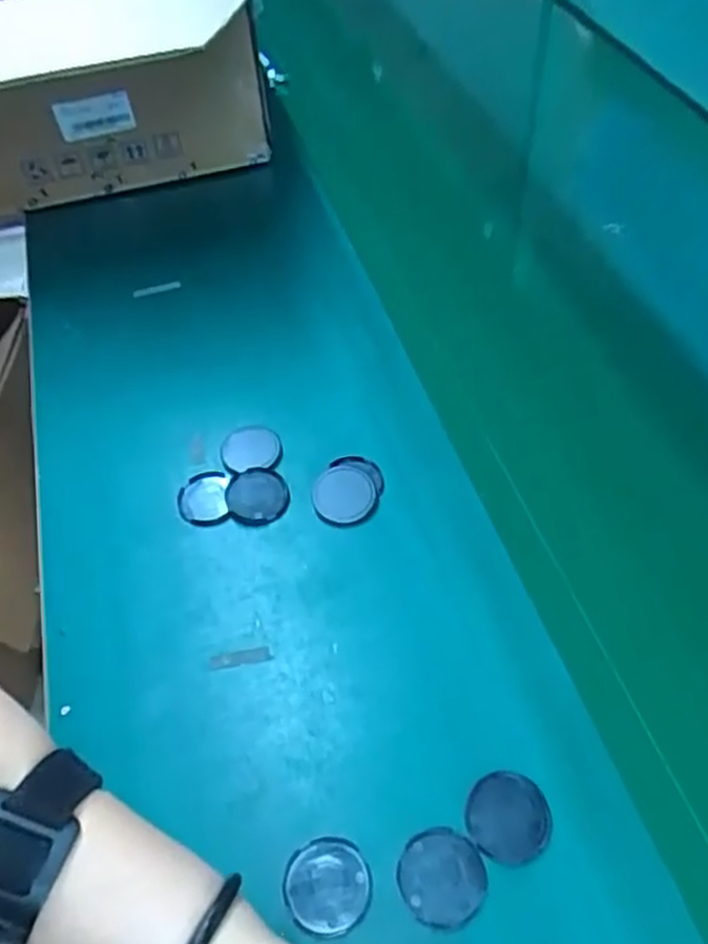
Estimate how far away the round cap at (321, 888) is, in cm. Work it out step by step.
Opposite edges: (327, 837), (327, 939)
Real size ≈ 6.0 cm
Size in pixels = 939 - 837 = 102 px
Focal length ≈ 740 px
Distance = focal length × real size / size in pixels = 740 × 6.0 / 102 = 43.5 cm
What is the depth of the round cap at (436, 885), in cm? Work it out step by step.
Opposite edges: (441, 826), (442, 930)
Real size ≈ 6.0 cm
Size in pixels = √((442 - 441)² + (930 - 826)²) = 104 px
Distance = focal length × real size / size in pixels = 740 × 6.0 / 104 = 42.7 cm
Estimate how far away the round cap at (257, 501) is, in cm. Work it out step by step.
Opposite edges: (224, 497), (290, 498)
Real size ≈ 5.3 cm
Size in pixels = √((290 - 224)² + (498 - 497)²) = 66 px
Distance = focal length × real size / size in pixels = 740 × 5.3 / 66 = 59.4 cm
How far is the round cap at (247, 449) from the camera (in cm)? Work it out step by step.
Opposite edges: (220, 450), (282, 450)
Real size ≈ 5.4 cm
Size in pixels = 282 - 220 = 62 px
Distance = focal length × real size / size in pixels = 740 × 5.4 / 62 = 64.5 cm
